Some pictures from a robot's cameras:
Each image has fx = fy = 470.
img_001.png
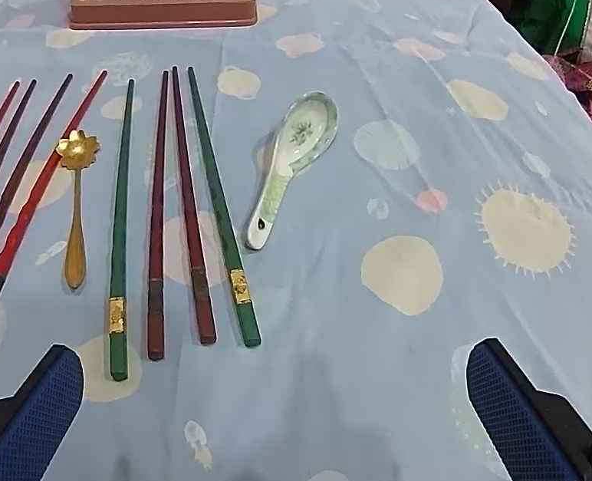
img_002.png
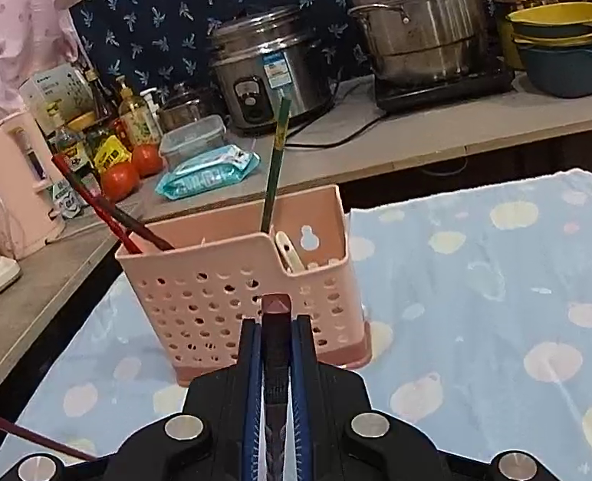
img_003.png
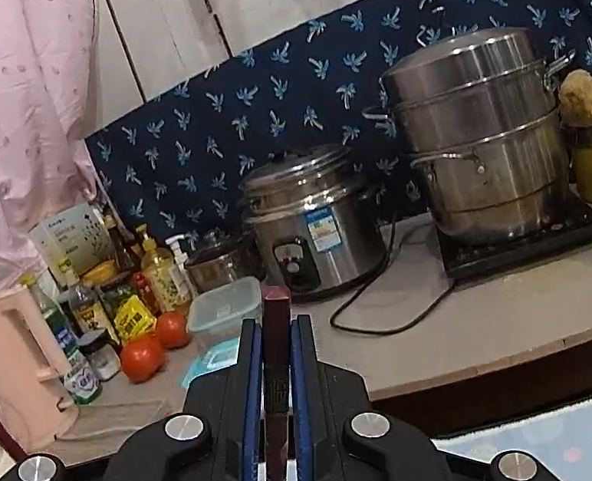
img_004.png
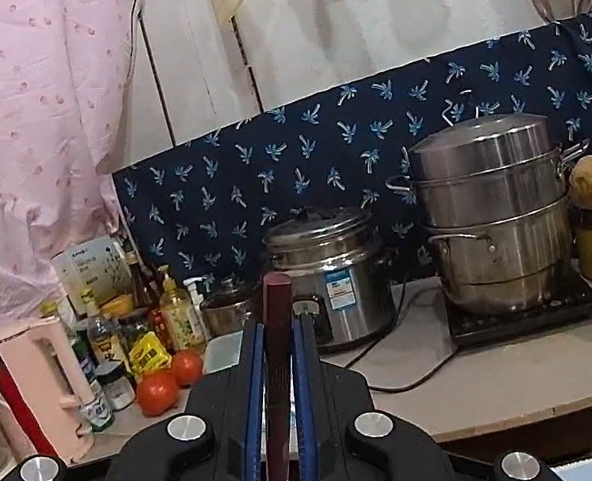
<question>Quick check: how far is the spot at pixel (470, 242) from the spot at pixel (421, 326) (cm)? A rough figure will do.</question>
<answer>26</answer>
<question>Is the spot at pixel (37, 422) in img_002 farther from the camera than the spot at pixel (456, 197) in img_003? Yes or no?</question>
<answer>No</answer>
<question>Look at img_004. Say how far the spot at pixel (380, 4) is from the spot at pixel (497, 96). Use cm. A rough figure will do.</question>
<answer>40</answer>
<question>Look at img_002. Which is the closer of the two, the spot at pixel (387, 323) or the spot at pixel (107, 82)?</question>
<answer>spot at pixel (387, 323)</answer>
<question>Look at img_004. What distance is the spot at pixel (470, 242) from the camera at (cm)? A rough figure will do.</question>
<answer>75</answer>
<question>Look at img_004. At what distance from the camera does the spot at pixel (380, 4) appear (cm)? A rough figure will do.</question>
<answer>113</answer>
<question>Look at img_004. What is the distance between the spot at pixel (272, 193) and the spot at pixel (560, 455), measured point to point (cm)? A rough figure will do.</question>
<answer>89</answer>
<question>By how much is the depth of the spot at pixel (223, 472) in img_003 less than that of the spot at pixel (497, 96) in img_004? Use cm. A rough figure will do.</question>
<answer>94</answer>
